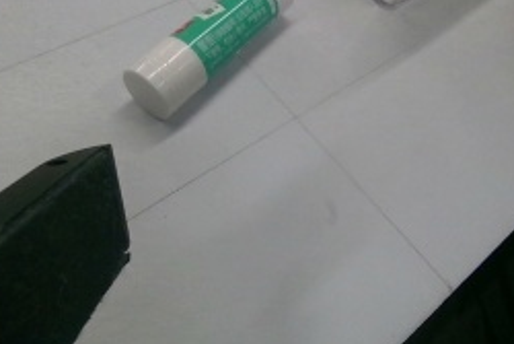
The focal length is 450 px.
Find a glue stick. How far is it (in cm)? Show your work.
Pixel: (171, 73)
Edge pixels: (194, 20), (228, 57)
Size in the image = √((228 − 194)² + (57 − 20)²) = 50 px
Real size ≈ 2.1 cm
Distance from the camera = focal length × real size ÷ size in the image = 450 × 2.1 ÷ 50 = 18.9 cm
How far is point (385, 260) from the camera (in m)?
0.194
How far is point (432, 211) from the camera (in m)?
0.210
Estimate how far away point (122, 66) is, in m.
0.209
